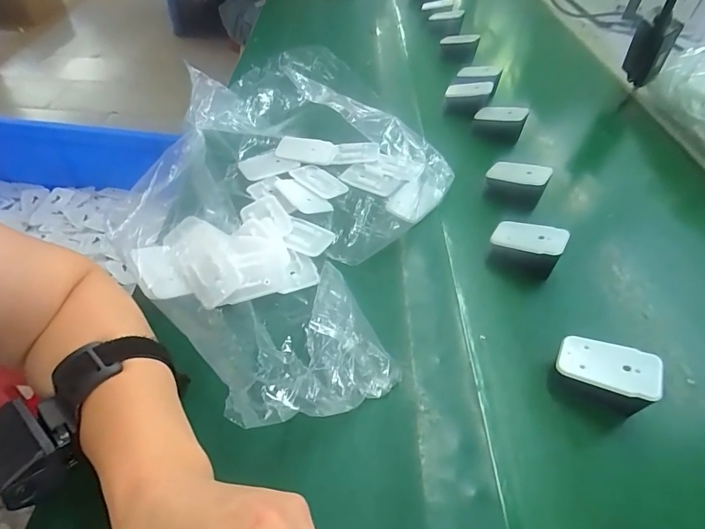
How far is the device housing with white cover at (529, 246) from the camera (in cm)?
42.3
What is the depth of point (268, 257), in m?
0.327
